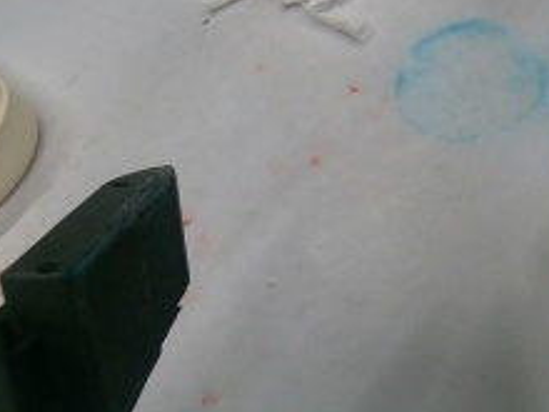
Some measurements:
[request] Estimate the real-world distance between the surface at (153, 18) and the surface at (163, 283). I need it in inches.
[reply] It comes to 7.1 inches.
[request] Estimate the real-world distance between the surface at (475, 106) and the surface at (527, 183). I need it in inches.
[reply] It comes to 1.2 inches.
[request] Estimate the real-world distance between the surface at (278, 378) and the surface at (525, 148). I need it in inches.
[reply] It comes to 3.5 inches.
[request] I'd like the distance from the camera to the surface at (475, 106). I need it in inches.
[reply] Close to 6.1 inches.
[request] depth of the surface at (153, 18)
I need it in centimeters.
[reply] The camera is 24.8 centimeters from the surface at (153, 18).
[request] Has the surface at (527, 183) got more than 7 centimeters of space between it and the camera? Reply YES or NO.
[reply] YES
